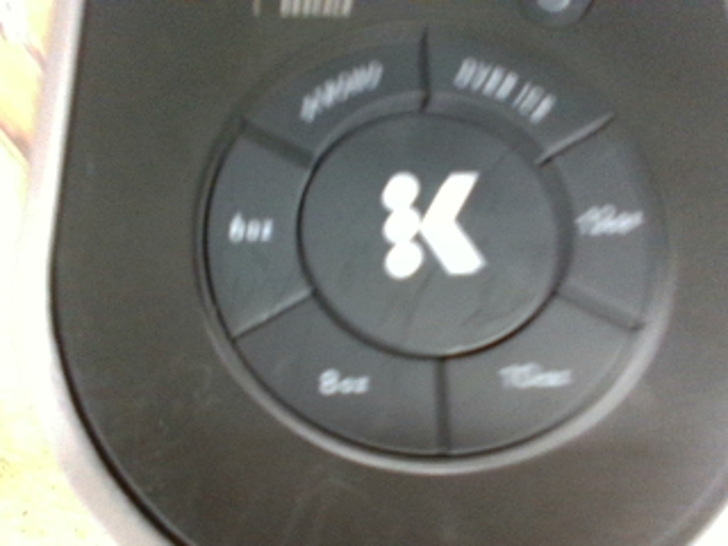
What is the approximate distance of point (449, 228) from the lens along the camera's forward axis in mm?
106

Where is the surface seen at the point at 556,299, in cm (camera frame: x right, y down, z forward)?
(2.7, 0.4, 10.4)

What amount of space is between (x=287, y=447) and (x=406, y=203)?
1.57 inches

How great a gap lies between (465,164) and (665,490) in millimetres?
55

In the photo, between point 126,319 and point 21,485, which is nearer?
point 126,319

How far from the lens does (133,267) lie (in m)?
0.10

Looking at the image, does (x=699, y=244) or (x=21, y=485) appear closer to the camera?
(x=699, y=244)

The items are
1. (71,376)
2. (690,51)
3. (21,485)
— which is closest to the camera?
(71,376)

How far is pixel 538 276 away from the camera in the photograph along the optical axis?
4.13 inches

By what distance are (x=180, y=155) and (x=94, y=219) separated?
0.63 inches

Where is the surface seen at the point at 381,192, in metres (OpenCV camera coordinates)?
(0.001, -0.012, 0.107)

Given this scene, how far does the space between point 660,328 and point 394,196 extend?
0.04 m

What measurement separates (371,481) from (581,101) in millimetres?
68

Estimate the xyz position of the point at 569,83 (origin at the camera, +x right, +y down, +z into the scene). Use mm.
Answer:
(32, -31, 115)

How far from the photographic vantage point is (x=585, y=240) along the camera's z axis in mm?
107

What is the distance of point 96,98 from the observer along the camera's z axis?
0.359 ft

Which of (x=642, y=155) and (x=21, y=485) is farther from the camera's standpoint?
(x=21, y=485)

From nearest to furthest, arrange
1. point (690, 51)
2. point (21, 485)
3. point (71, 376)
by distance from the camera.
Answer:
point (71, 376) → point (690, 51) → point (21, 485)

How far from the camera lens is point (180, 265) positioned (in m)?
0.10

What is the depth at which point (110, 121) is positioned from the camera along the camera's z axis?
108mm

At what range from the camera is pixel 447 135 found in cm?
11.1

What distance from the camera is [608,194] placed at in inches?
4.32
